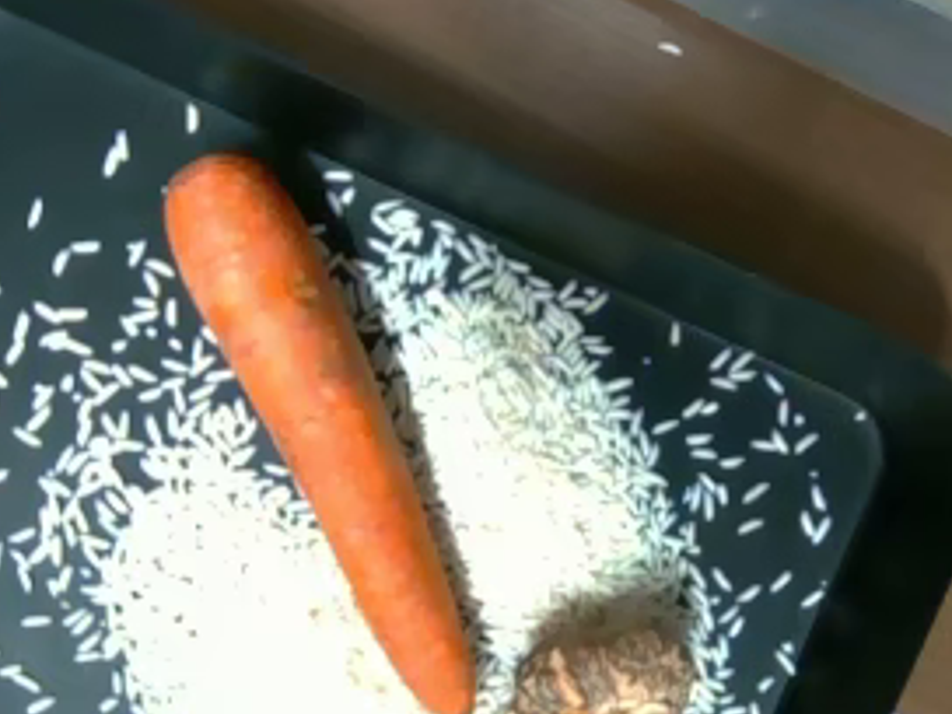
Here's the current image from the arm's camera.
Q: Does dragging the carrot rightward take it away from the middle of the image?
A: no
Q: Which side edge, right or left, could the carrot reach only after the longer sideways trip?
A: right
